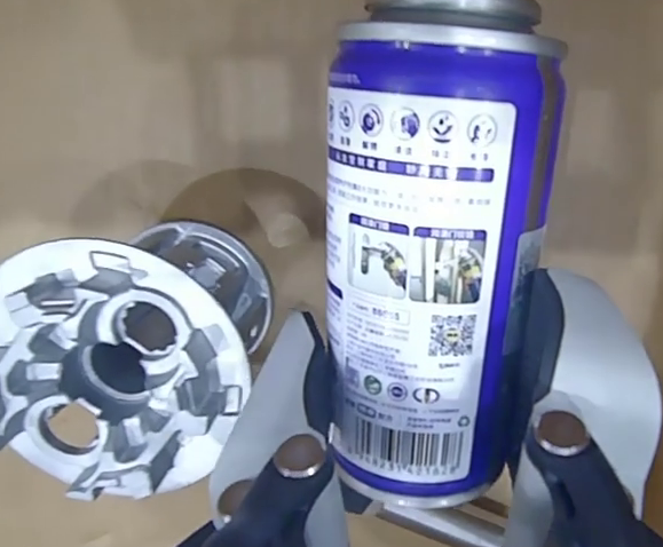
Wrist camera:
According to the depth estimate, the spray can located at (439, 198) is 3.8 inches from the camera.
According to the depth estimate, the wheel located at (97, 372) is 4.7 inches from the camera.
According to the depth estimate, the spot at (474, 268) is 3.9 inches from the camera.
